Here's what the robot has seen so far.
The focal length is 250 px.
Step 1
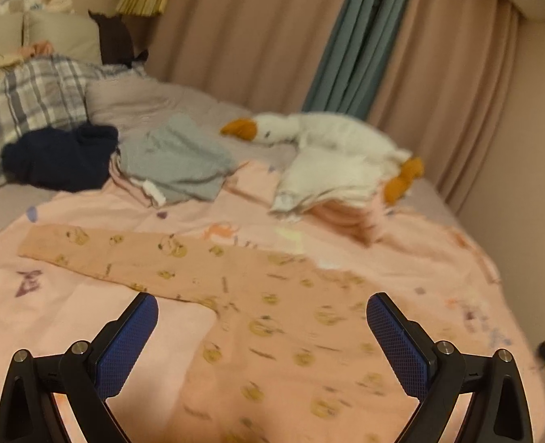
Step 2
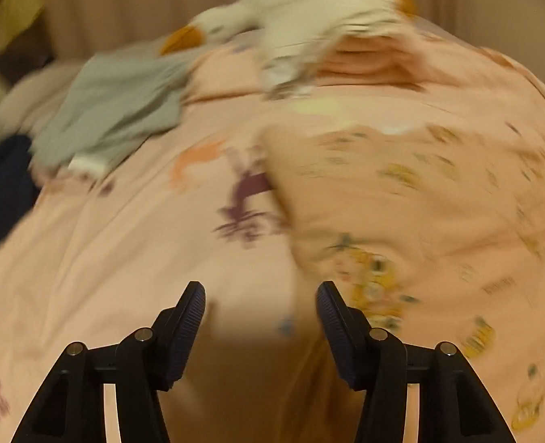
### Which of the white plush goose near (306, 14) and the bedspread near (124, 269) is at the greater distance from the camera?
white plush goose

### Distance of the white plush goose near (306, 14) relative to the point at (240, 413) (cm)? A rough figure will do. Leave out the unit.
49

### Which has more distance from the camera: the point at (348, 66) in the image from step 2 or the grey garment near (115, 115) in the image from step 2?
point at (348, 66) in the image from step 2

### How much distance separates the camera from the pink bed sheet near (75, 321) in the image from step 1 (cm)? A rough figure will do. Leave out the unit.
21

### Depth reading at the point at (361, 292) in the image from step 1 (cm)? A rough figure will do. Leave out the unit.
45

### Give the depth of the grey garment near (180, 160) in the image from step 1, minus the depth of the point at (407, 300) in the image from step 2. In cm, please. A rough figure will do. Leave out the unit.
43

